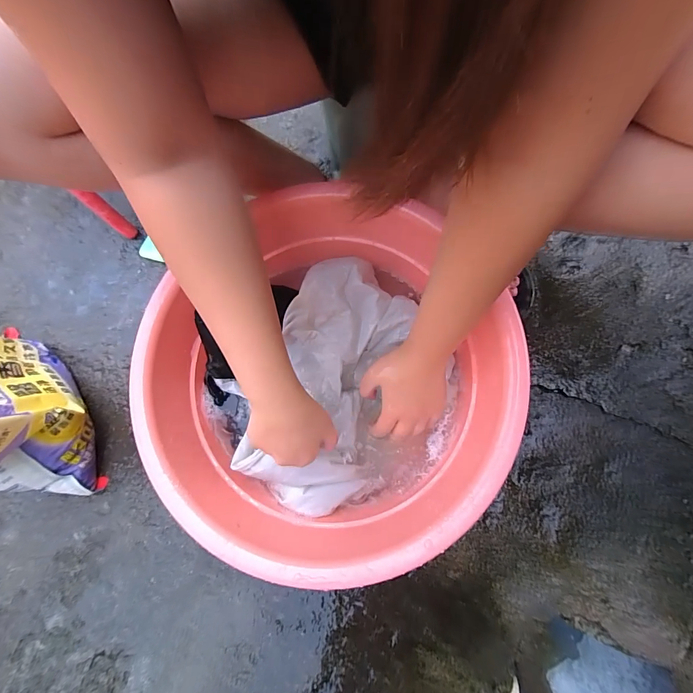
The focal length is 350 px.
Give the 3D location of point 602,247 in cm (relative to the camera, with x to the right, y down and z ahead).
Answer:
(37.1, -14.3, 50.8)

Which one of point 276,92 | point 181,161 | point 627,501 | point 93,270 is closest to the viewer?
point 181,161

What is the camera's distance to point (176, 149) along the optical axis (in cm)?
25.6

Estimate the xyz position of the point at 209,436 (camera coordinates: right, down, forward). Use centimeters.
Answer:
(-18.7, 12.4, 48.1)

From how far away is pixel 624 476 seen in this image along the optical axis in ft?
1.48

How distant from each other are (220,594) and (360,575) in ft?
0.87

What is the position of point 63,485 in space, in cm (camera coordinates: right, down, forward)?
(-39.8, 19.5, 49.5)

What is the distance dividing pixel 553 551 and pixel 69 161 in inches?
26.53

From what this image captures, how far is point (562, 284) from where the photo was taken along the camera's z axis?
0.52 metres

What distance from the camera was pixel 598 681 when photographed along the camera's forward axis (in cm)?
52.9

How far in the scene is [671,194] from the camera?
227 mm

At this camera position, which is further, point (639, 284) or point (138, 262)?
point (138, 262)

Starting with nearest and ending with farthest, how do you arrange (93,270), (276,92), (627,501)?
(276,92) < (627,501) < (93,270)

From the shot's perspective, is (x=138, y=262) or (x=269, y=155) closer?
(x=269, y=155)

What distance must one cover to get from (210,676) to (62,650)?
0.20m

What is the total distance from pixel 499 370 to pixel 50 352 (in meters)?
0.68

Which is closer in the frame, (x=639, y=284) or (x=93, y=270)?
(x=639, y=284)

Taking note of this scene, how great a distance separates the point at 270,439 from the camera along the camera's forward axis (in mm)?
346

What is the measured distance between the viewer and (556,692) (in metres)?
0.53

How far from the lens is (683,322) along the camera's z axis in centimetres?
45.2

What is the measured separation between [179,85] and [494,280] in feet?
0.91

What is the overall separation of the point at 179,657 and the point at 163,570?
0.10 metres

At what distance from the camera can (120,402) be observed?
1.856 feet
